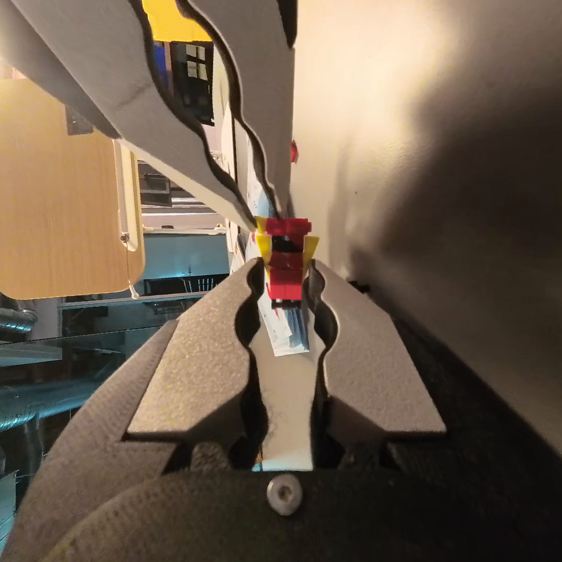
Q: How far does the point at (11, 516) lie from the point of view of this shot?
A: Roughly 110.5 in from the viewpoint.
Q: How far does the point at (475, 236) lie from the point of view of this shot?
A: Roughly 3.0 in from the viewpoint.
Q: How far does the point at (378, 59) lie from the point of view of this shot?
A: Roughly 4.4 in from the viewpoint.
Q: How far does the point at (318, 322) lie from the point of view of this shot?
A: Roughly 4.3 in from the viewpoint.
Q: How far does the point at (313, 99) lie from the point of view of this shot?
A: Roughly 6.7 in from the viewpoint.
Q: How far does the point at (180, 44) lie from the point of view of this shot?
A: Roughly 84.9 in from the viewpoint.
